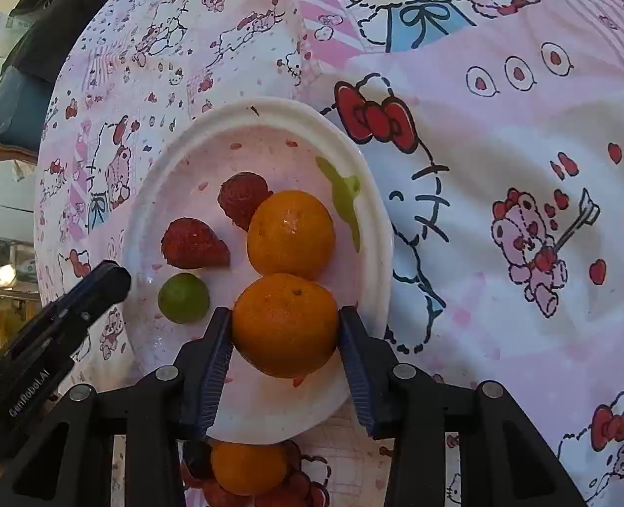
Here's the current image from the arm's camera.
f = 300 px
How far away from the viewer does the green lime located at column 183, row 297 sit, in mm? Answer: 174 mm
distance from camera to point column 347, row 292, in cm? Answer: 14.1 cm
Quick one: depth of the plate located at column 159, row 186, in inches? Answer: 7.9 in
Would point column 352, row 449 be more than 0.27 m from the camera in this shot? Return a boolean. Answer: false
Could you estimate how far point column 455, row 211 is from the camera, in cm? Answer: 11.8 cm
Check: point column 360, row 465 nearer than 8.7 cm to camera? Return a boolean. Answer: false
